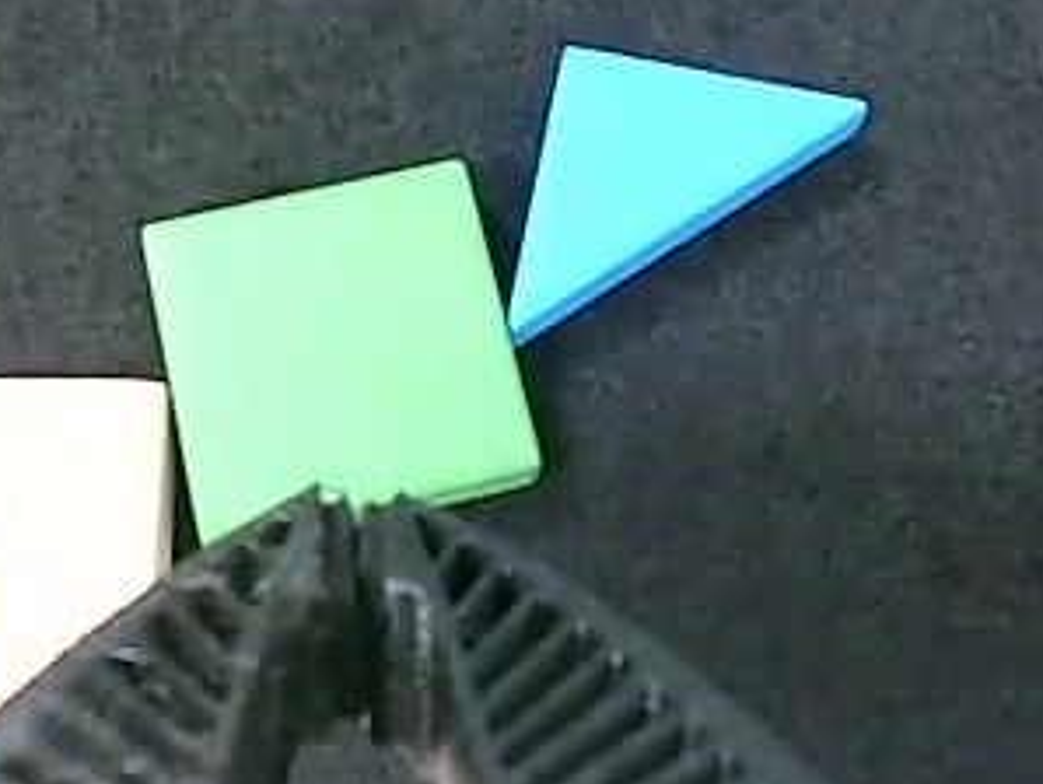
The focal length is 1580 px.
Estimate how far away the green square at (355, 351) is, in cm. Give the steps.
Real size: about 3.5 cm
Opposite edges: (171, 390), (503, 320)
Size in the image = sqrt((503 - 171)^2 + (390 - 320)^2) = 339 px
Distance from the camera = focal length * real size / size in the image = 1580 * 3.5 / 339 = 16.3 cm
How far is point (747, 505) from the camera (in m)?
0.17
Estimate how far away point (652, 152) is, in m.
0.17
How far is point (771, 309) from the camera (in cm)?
17.7
